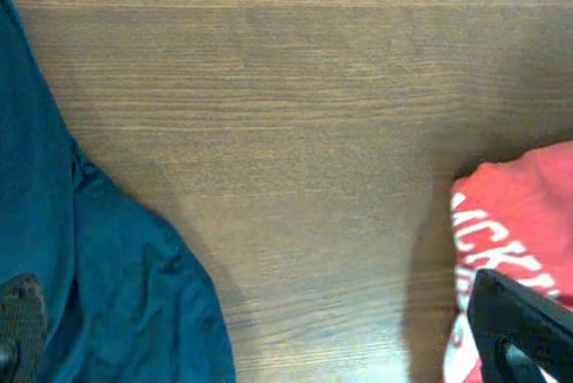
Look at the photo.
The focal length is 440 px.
| L/R of the cloth at (558, 225) w.r.t. gripper | right |
| the cloth at (558, 225) forward offset from the gripper tips along the gripper's axis | 19.8cm |
